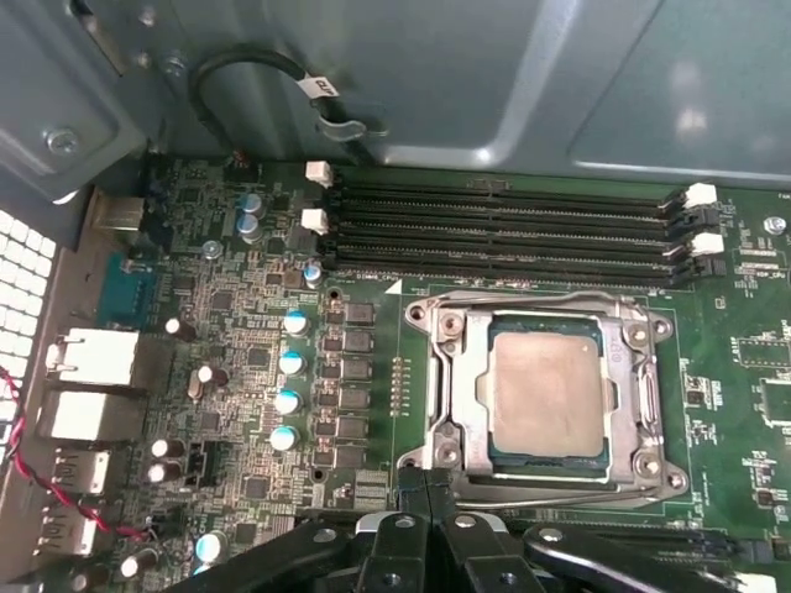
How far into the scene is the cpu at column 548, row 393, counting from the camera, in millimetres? 173 mm
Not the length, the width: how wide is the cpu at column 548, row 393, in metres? 0.041 m
